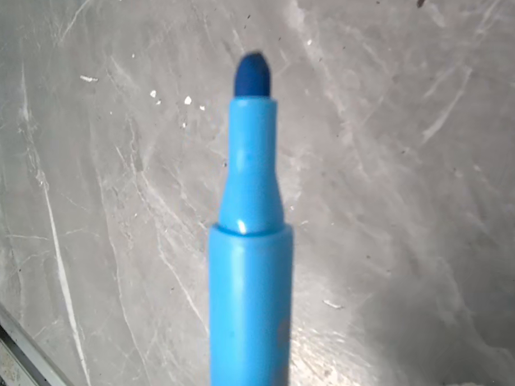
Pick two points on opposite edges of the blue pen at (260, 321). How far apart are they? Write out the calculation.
Physical size ≈ 1.3 cm
Edges: (210, 321), (289, 321)
Apparent size = 289 - 210 = 79 px
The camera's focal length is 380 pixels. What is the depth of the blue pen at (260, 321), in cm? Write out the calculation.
Depth = focal length × physical size / apparent size = 380 × 1.3 / 79 = 6.3 cm
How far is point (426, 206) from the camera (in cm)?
14.3
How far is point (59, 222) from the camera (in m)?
0.258
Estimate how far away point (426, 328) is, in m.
0.141
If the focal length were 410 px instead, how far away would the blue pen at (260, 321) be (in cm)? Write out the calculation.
Depth = focal length × physical size / apparent size = 410 × 1.3 / 79 = 6.7 cm
